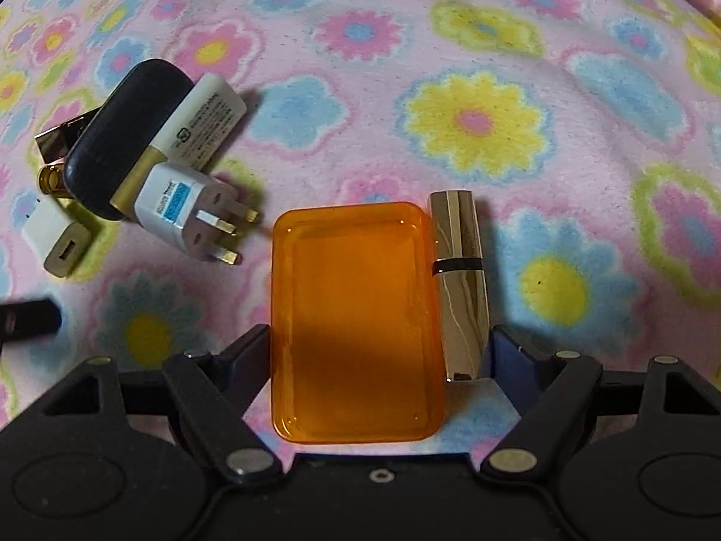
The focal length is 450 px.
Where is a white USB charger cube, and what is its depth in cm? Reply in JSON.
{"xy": [56, 241], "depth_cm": 19.5}
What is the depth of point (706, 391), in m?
0.067
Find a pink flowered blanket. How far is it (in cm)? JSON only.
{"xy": [494, 6], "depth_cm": 23.3}
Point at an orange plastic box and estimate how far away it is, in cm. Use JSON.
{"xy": [356, 319], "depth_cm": 13.6}
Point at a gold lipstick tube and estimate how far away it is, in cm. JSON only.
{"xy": [461, 283], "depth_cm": 13.6}
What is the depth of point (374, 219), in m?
0.149
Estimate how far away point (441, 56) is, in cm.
21.6
